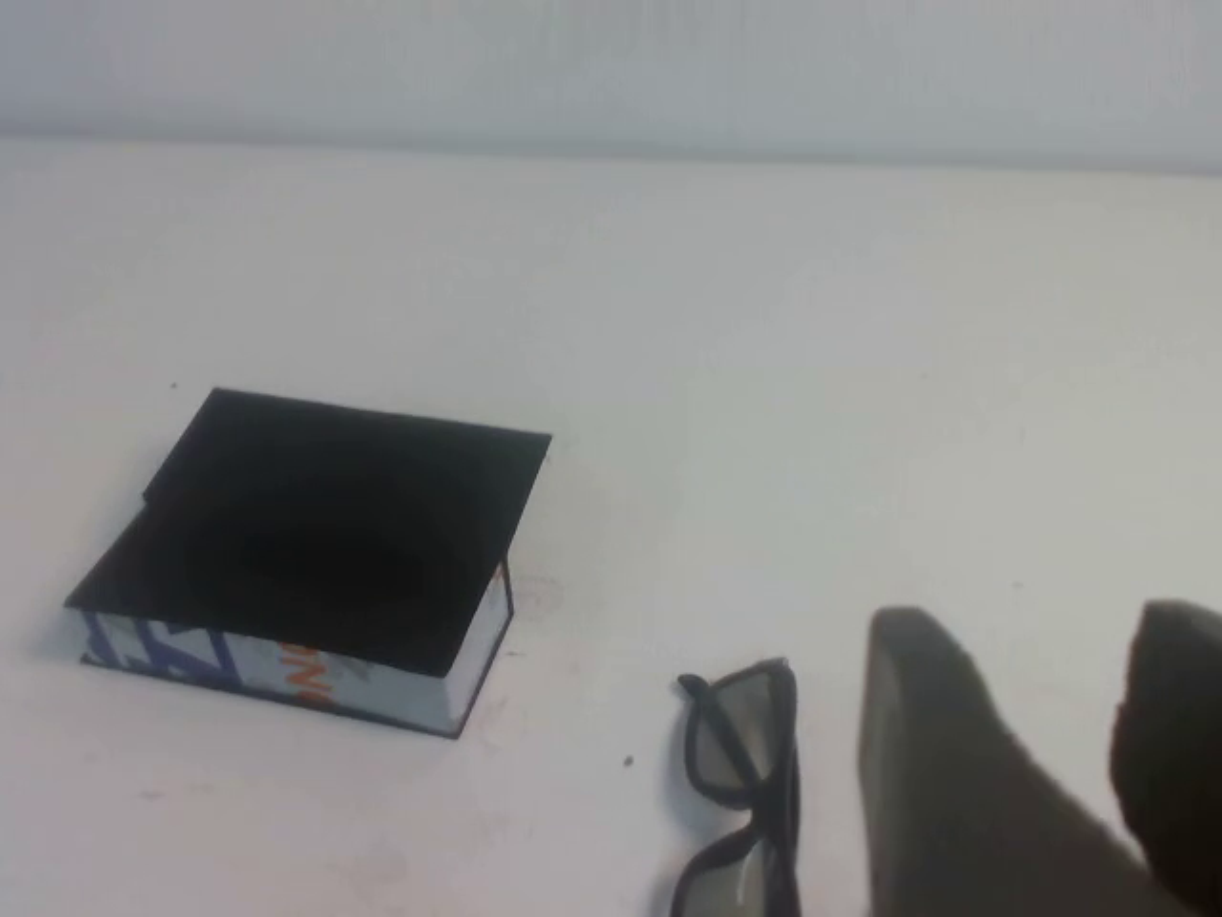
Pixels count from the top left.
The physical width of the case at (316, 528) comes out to 0.163 m.
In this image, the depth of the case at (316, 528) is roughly 0.483 m.
